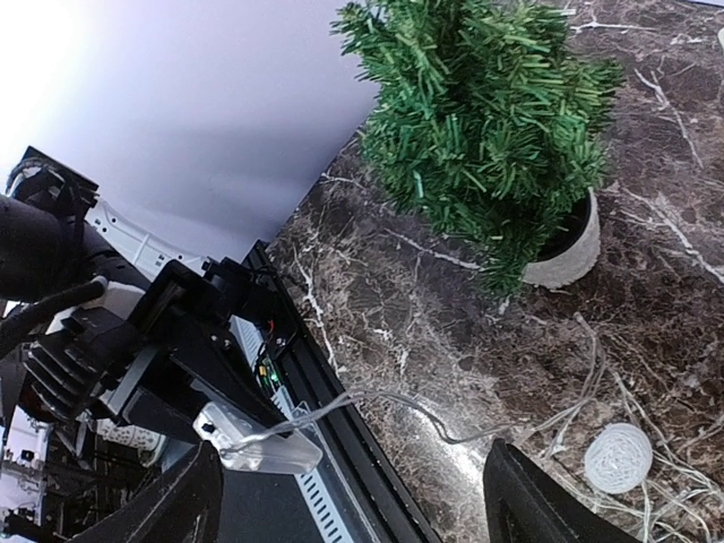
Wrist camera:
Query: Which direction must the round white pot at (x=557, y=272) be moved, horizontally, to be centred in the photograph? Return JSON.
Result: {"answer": "left"}
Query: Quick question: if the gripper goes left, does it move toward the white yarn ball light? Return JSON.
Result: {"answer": false}
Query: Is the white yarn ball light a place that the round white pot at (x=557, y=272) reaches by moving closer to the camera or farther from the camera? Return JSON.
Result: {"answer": "closer"}
